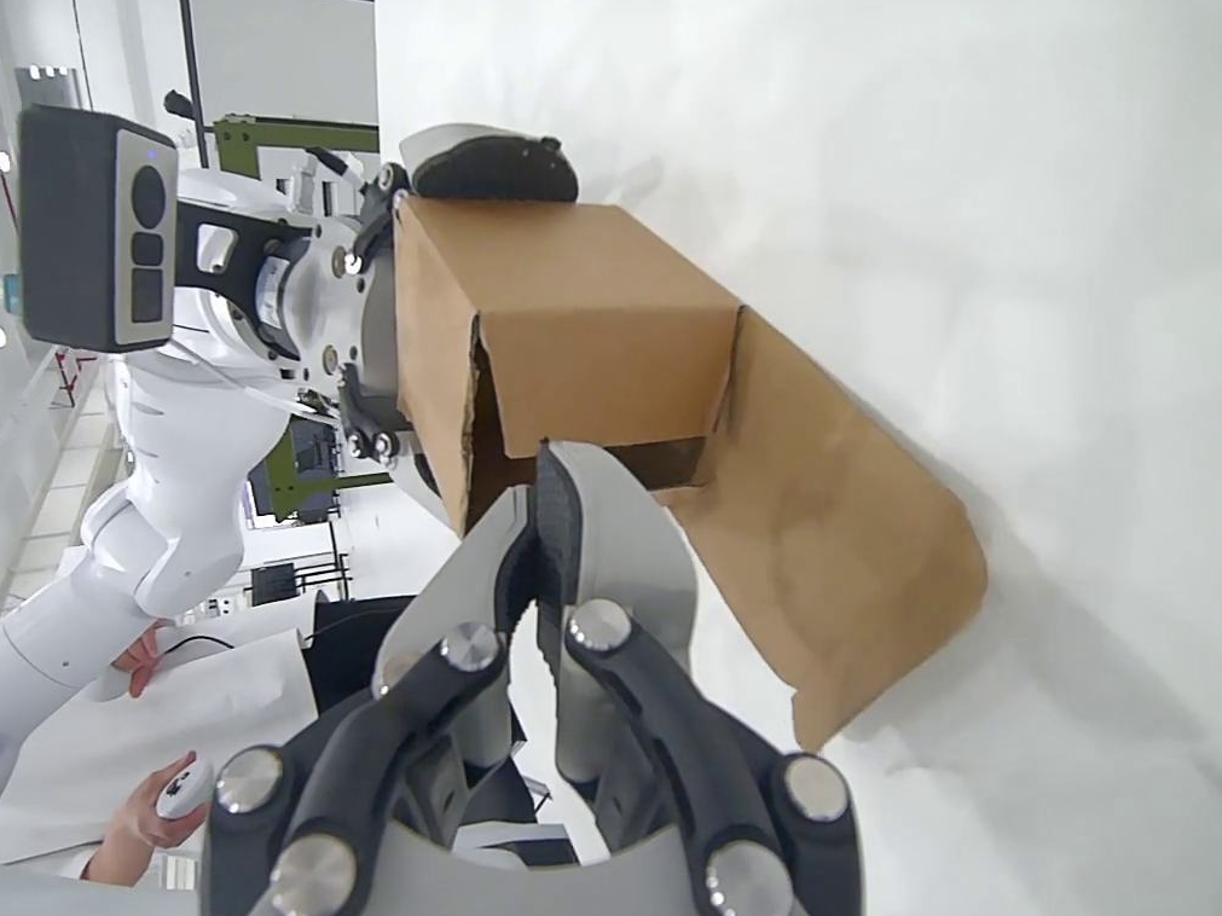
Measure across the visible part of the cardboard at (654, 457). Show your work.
Actual size ≈ 18.2 cm
Edges: (396, 260), (920, 661)
Size in pixels = √((920 - 396)² + (661 - 260)²) = 660 px
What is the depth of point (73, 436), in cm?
525.1
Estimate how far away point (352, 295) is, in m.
0.220
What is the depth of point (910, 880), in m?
0.132
